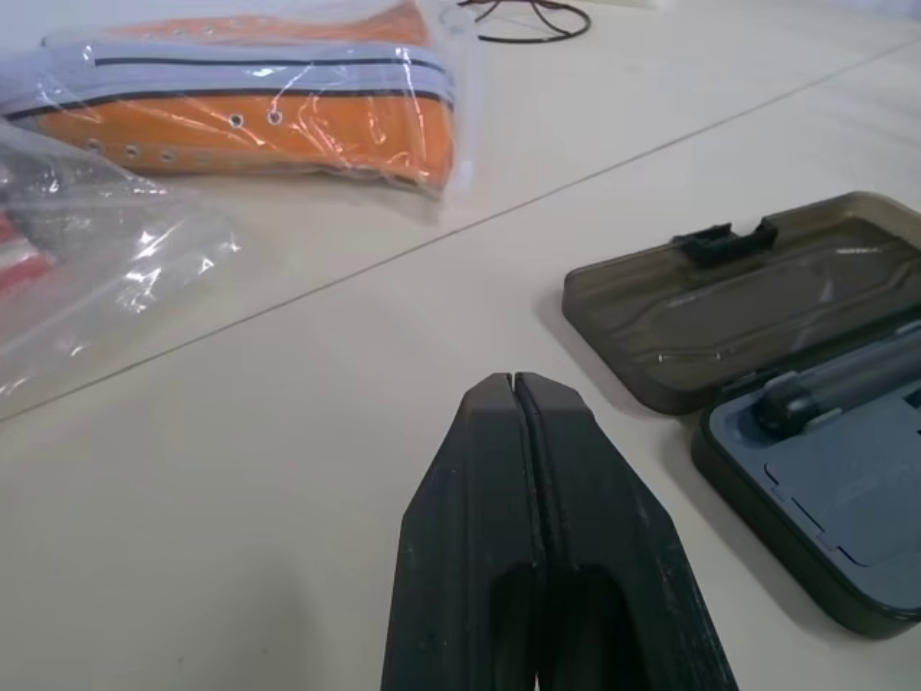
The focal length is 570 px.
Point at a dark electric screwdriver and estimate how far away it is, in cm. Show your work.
Pixel: (852, 380)
Edges: (833, 361), (851, 408)
Span in pixels = sqrt((851 - 833)^2 + (408 - 361)^2) = 50 px
Physical span: about 1.8 cm
Depth = focal length * physical span / span in pixels = 570 * 1.8 / 50 = 20.5 cm
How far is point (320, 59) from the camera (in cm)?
28.3
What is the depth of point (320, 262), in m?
0.276
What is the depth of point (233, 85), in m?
0.276
